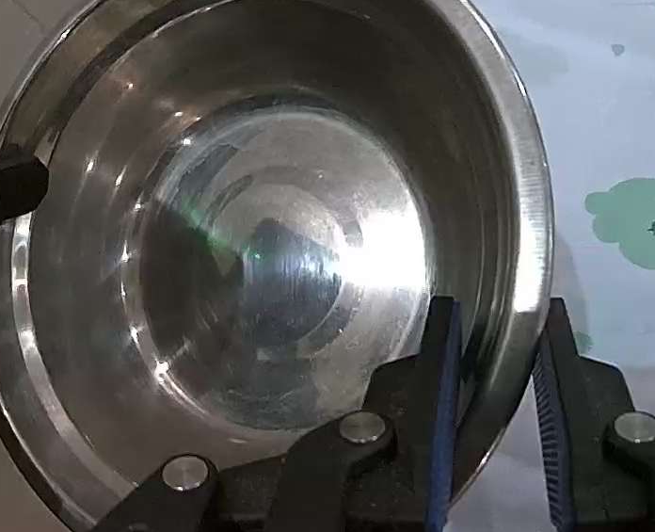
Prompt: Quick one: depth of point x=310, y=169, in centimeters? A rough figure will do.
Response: 18 centimeters

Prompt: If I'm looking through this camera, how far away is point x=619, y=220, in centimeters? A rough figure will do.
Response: 25 centimeters

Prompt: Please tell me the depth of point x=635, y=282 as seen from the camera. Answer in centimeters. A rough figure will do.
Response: 24 centimeters

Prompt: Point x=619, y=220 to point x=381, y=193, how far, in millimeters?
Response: 138 millimeters

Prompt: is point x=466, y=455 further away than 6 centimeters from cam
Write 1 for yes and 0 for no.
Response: 1

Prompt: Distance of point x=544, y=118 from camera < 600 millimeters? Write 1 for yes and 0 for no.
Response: 1

